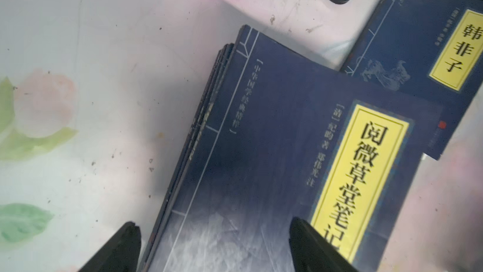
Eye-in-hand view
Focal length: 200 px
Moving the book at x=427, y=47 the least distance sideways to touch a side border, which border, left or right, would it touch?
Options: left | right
right
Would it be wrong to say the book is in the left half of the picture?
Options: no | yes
yes
